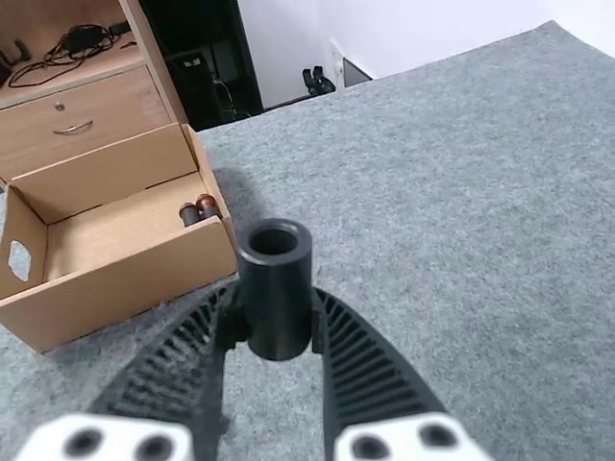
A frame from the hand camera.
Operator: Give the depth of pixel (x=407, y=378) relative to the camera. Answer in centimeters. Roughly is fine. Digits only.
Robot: 9
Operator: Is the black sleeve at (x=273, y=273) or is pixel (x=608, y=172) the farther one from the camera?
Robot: pixel (x=608, y=172)
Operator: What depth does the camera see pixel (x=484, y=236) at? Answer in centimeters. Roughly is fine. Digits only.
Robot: 35
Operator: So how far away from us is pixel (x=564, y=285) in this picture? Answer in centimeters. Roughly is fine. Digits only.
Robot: 31
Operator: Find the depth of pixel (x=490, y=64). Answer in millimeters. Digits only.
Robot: 529
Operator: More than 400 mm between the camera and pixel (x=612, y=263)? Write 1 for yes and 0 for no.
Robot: 0
